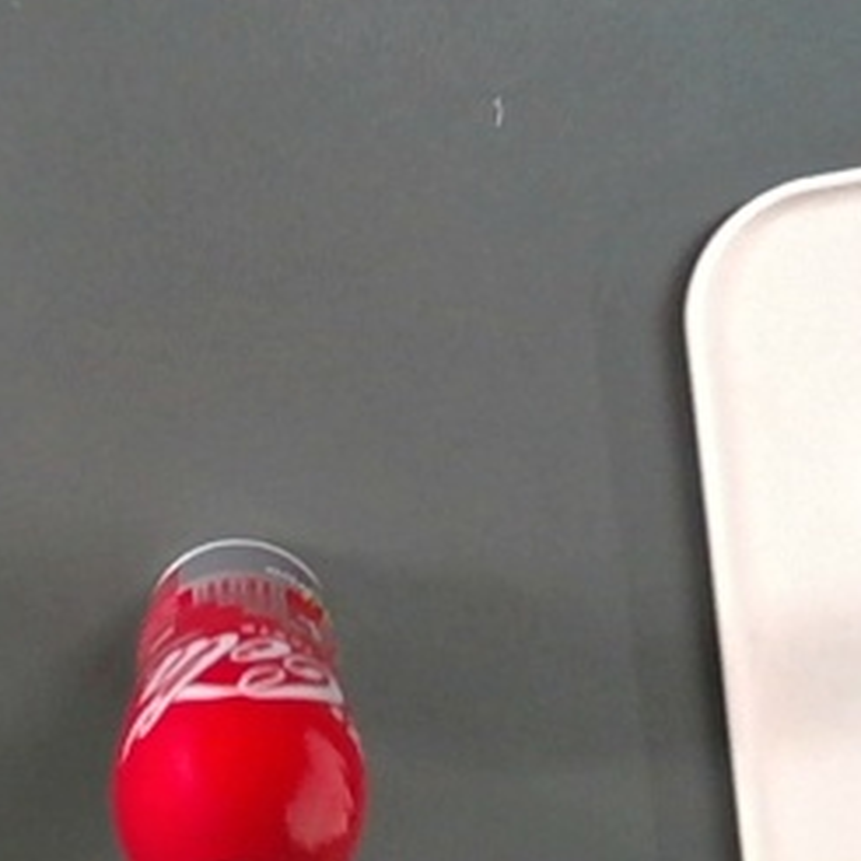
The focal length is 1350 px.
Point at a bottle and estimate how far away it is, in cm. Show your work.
Pixel: (236, 757)
Edge pixels: (114, 797), (356, 836)
Apparent span = √((356 − 114)² + (836 − 797)²) = 245 px
True span ≈ 4.7 cm
Distance = focal length × true span ÷ apparent span = 1350 × 4.7 ÷ 245 = 25.9 cm
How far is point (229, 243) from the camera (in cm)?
35.3
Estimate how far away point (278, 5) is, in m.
0.34
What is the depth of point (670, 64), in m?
0.35
